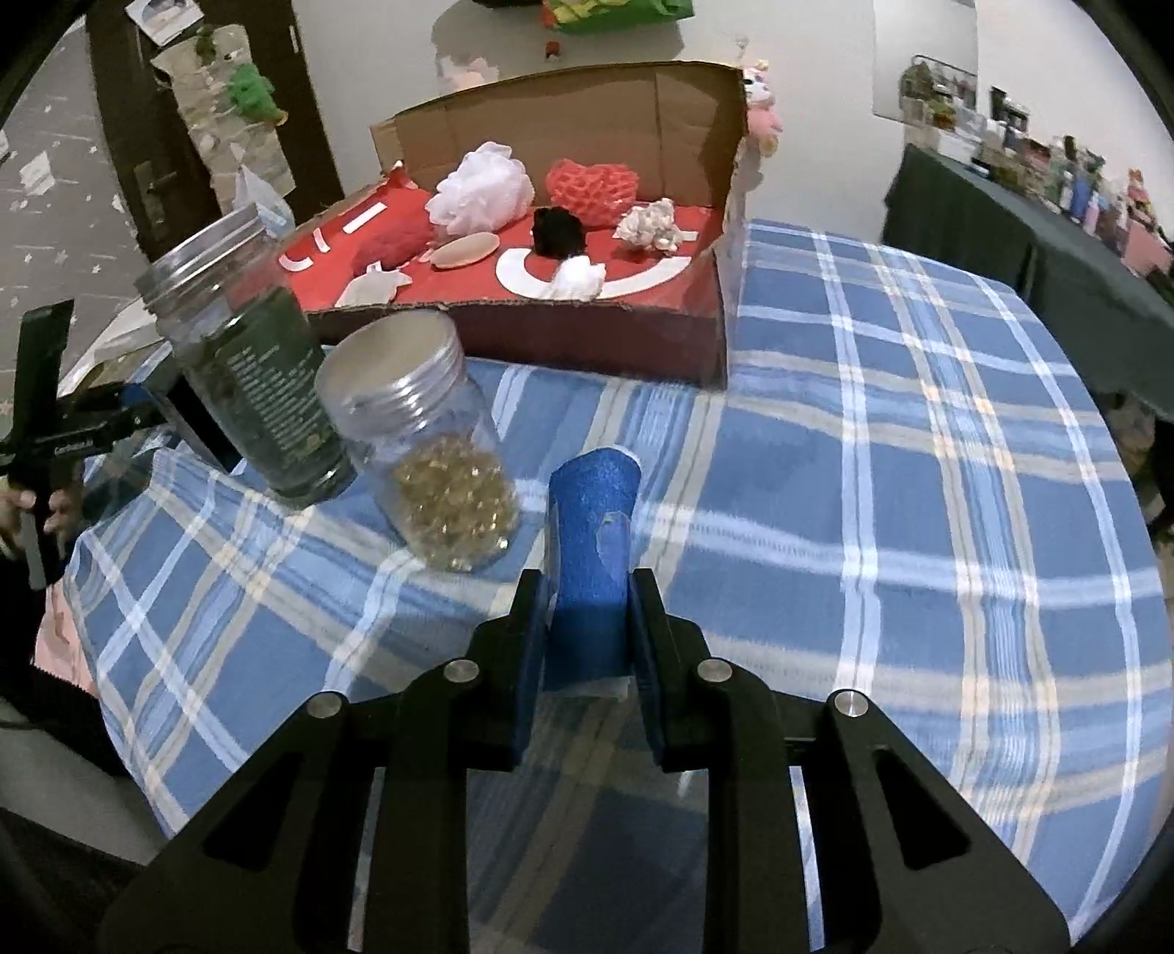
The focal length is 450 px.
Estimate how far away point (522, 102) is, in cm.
31.5
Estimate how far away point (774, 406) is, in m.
0.18
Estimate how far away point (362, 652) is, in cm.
13.1
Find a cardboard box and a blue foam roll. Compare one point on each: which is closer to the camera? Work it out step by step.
Cardboard box: at (670, 120), depth ~ 29.4 cm
Blue foam roll: at (593, 488), depth ~ 13.1 cm
Comparison: 13.1 < 29.4
Closer to the camera: blue foam roll
